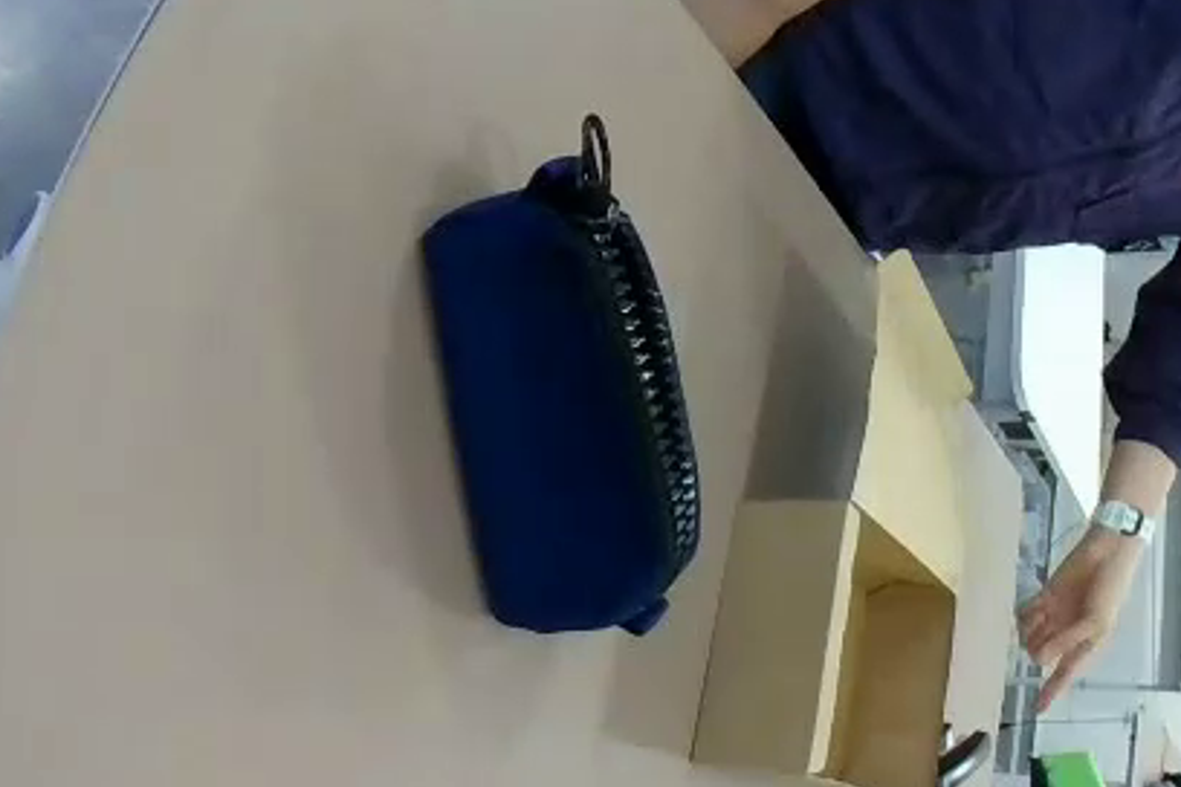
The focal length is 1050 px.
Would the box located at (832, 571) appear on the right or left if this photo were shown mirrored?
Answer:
Left.
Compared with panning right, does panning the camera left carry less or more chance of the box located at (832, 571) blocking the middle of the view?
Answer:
Less.
